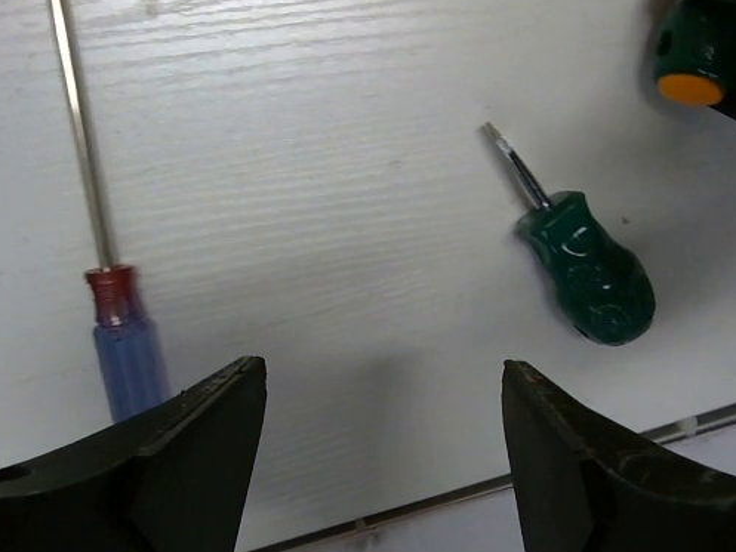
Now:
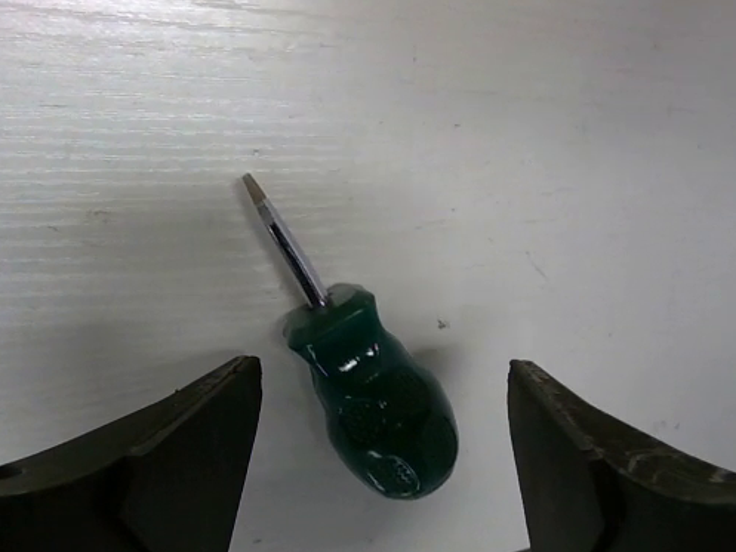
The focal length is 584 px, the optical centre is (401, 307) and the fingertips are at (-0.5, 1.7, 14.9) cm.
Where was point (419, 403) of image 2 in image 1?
[620, 272]
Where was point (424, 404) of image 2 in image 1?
[624, 272]
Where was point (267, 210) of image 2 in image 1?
[502, 146]
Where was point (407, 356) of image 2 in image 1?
[607, 238]
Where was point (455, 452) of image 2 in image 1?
[653, 306]
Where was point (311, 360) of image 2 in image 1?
[544, 244]
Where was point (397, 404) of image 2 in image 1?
[605, 273]
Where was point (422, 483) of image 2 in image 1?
[627, 332]
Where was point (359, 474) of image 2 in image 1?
[579, 329]
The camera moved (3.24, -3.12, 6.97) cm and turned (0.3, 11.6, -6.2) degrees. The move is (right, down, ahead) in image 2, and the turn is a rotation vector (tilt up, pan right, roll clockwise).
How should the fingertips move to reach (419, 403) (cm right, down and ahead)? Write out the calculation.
In image 1: (620, 272)
Lens distortion: small
With the camera's turn undone = (620, 272) rotated by (-0.3, -11.6, 6.2) degrees = (495, 293)
Shift in y = 293 - 403 = -110 px
Pixels from centre = 293 - 307 = -14 px
Depth = (focal length × move down - pixels from centre × move ahead) / shift = (584 × (-3.12) - (-14) × 6.97) / (-110) = (-1822.08 - (-97.58)) / (-110) = -1724.5 / (-110) = 15.7 cm
Right of the camera = (x - centre x) × depth / focal length = (419 - 401) × 15.7 / 584 = 0.5 cm
Down from the camera = (y - centre y) × depth / focal length = (403 - 307) × 15.7 / 584 = 2.6 cm
From the fingertips = (right, down, depth) - fingertips = (0.5, 2.6, 15.7) - (-0.5, 1.7, 14.9) = (1.0, 0.9, 0.8) cm
Between the fingers? maybe
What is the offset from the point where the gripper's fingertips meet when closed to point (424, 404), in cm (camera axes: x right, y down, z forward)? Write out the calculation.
In image 1: (624, 272)
Lens distortion: small
With the camera's turn undone = (624, 272) rotated by (-0.3, -11.6, 6.2) degrees = (499, 294)
Shift in y = 294 - 404 = -110 px
Pixels from centre = 294 - 307 = -13 px
Depth = (focal length × move down - pixels from centre × move ahead) / shift = (584 × (-3.12) - (-13) × 6.97) / (-110) = (-1822.08 - (-90.61)) / (-110) = -1731.47 / (-110) = 15.7 cm
Right of the camera = (x - centre x) × depth / focal length = (424 - 401) × 15.7 / 584 = 0.6 cm
Down from the camera = (y - centre y) × depth / focal length = (404 - 307) × 15.7 / 584 = 2.6 cm
From the fingertips = (right, down, depth) - fingertips = (0.6, 2.6, 15.7) - (-0.5, 1.7, 14.9) = (1.1, 0.9, 0.8) cm
Between the fingers? maybe
